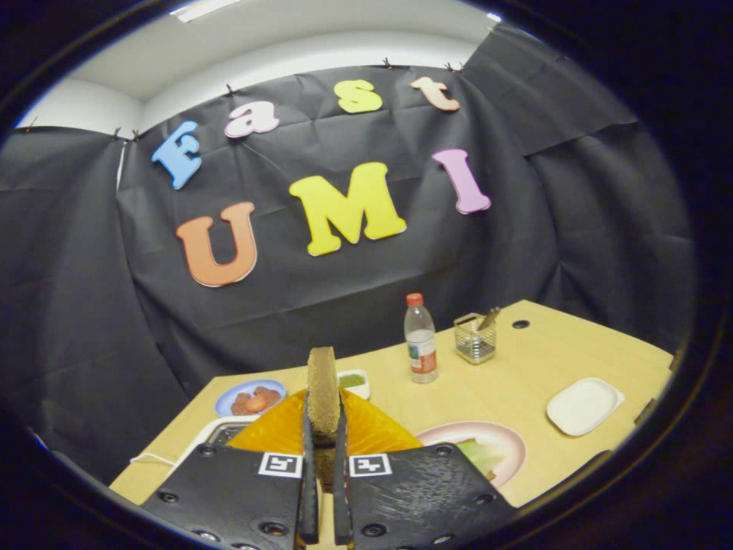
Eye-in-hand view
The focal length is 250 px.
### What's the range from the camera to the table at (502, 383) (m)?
0.403

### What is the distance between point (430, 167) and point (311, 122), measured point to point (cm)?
51.9

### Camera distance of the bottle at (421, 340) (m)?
0.485

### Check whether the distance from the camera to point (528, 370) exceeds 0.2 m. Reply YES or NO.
YES

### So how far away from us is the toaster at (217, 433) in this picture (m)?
0.200

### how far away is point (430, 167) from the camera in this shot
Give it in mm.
864

